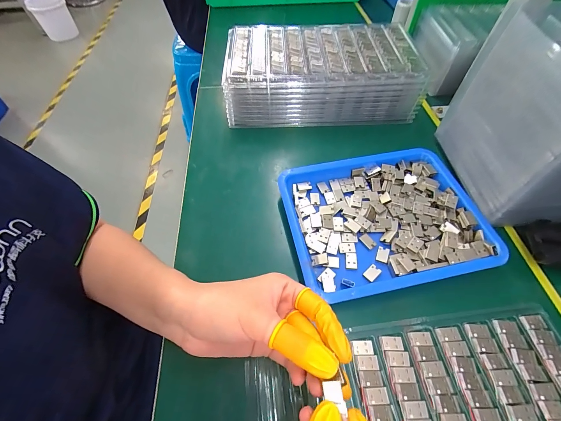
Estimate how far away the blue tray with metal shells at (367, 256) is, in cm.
31.5
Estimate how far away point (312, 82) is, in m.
0.41
